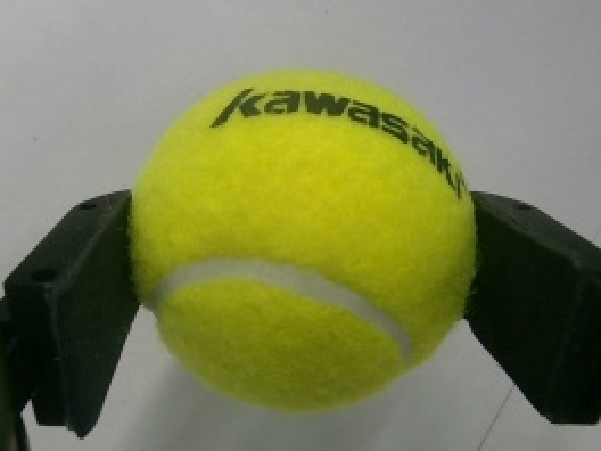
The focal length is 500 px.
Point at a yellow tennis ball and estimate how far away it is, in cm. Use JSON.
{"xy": [301, 240], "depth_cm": 8.1}
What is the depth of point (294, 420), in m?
0.156
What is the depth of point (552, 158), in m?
0.193
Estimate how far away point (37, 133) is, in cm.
18.0
